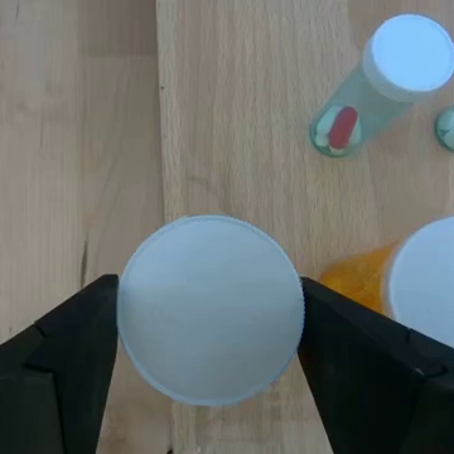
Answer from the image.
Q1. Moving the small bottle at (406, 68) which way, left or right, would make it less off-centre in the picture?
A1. Left.

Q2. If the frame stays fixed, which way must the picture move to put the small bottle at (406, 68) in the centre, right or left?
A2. Left.

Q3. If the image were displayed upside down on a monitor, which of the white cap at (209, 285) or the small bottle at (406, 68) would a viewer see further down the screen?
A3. The small bottle.

